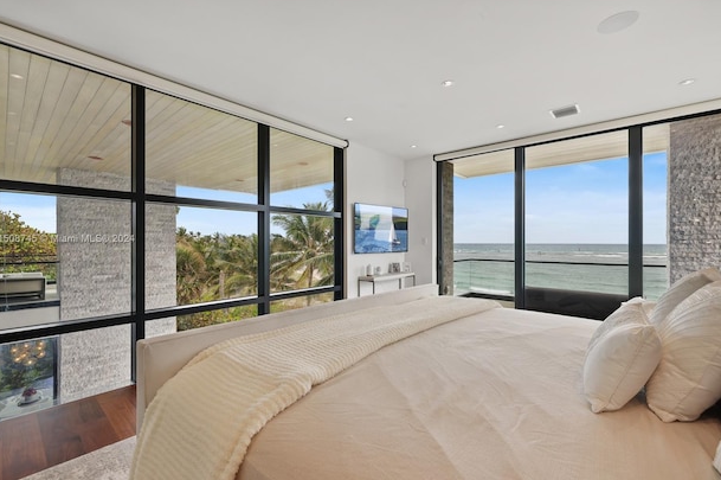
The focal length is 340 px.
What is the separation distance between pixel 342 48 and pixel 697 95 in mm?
3296

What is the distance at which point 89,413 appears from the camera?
2.46 meters

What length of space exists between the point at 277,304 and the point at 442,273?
8.62 ft

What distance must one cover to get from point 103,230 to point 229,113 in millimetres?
1522

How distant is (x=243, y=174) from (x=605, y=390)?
3464 mm

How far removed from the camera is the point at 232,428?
3.36ft

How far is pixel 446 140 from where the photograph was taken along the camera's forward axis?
4.54 meters

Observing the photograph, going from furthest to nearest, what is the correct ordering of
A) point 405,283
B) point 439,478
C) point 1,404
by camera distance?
point 405,283, point 1,404, point 439,478

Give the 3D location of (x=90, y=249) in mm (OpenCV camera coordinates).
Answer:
(-2093, 73, 2646)

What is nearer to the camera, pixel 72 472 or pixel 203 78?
pixel 72 472

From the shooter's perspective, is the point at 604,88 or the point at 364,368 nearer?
the point at 364,368

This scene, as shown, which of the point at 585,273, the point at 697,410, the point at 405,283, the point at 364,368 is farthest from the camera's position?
the point at 405,283

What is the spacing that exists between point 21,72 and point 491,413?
341cm

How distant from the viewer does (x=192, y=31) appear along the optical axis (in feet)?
7.16

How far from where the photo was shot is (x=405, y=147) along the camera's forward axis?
490 cm

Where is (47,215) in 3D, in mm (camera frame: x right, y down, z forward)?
(-2224, -177, 2429)

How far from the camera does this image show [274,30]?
2176 millimetres

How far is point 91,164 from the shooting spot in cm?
265

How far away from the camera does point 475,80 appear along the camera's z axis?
9.30ft

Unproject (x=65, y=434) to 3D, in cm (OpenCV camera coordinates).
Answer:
(-189, 125, 220)

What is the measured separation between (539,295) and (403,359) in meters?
3.44

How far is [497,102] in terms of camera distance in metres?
3.29

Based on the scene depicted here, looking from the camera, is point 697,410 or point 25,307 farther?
point 25,307
